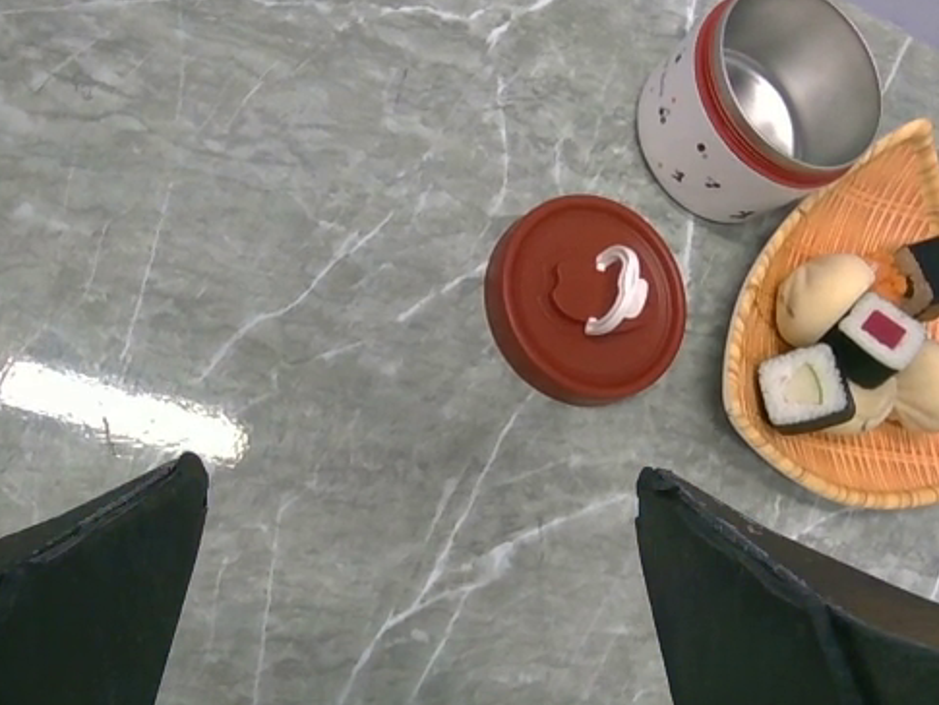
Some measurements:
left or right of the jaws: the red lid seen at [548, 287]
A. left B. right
B
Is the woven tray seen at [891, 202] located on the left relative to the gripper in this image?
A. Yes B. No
B
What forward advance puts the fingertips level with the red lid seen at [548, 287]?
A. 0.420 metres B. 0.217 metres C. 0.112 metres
B
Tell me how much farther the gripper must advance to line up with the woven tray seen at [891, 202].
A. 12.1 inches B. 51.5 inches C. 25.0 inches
A
